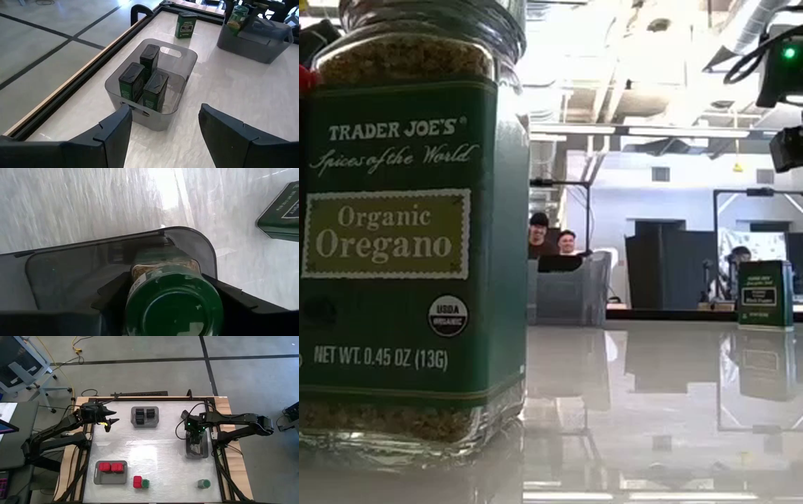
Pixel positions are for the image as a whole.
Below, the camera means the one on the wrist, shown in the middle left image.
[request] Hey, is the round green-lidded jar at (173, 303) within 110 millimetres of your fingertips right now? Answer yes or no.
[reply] Yes
